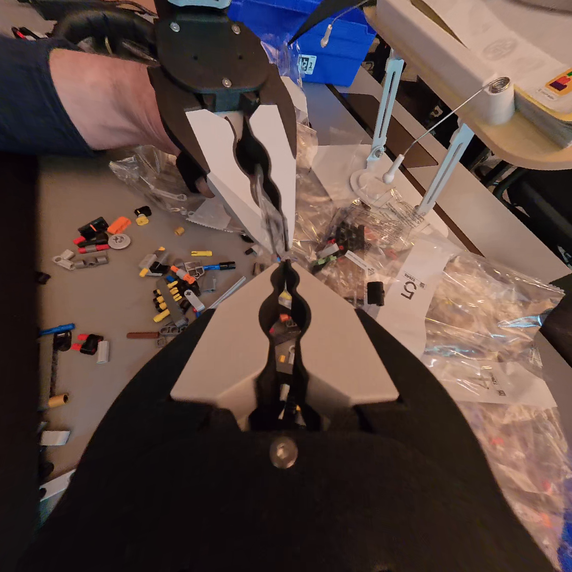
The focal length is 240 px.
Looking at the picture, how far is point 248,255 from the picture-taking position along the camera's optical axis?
269 millimetres

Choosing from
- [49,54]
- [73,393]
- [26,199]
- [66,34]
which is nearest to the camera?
[73,393]

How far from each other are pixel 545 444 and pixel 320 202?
0.316 metres

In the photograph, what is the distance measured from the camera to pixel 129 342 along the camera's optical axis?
20.1 cm

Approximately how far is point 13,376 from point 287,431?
185mm

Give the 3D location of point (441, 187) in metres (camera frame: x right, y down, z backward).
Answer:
(0.192, -0.121, -0.295)

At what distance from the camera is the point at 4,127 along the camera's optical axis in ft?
0.689

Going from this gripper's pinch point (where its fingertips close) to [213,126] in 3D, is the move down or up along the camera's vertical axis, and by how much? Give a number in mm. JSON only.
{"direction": "up", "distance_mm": 89}

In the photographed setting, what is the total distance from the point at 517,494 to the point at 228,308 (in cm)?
27.2

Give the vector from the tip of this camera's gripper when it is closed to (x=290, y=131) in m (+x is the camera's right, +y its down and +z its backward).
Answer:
(0.003, -0.097, -0.021)

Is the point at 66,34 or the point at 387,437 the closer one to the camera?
the point at 387,437

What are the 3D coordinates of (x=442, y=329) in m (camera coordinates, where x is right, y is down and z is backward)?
(0.149, 0.041, -0.228)

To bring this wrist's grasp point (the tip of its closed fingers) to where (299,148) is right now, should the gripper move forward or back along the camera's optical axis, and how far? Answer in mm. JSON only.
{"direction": "forward", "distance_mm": 180}

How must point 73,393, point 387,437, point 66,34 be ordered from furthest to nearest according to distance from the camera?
point 66,34 > point 73,393 > point 387,437

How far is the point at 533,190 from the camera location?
943 mm

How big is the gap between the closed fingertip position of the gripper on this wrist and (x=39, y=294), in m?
0.215

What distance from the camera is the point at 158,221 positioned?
0.866 ft

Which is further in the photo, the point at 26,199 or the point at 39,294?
the point at 26,199

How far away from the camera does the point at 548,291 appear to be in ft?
0.728

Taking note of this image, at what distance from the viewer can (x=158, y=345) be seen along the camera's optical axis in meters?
0.200

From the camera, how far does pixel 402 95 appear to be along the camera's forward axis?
2011 millimetres

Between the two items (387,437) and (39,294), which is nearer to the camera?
(387,437)

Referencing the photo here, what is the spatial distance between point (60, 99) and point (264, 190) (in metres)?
0.204

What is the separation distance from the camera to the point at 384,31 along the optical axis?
26.4 centimetres

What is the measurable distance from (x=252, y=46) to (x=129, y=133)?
145 millimetres

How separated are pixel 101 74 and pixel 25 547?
327mm

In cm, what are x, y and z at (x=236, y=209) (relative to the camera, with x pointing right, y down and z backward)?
(-3.3, -5.1, -16.0)
